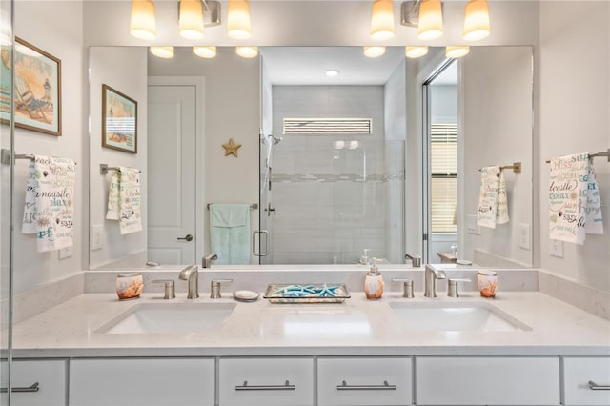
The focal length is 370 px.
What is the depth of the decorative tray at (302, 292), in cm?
159.0
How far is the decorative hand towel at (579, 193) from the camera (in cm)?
141.7
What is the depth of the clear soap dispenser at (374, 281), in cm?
160.5
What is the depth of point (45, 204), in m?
1.387
